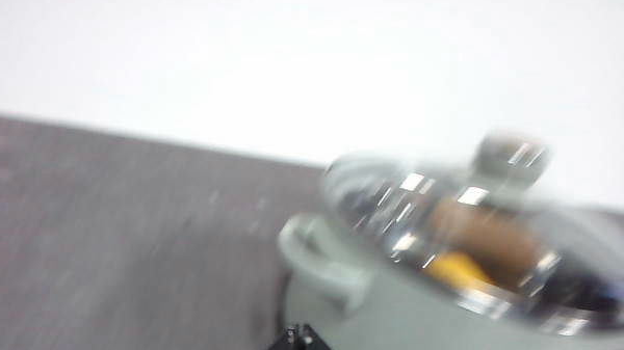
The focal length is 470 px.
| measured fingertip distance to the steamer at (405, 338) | 15 cm |
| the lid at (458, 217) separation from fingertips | 32 cm |
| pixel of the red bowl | No red bowl in view |
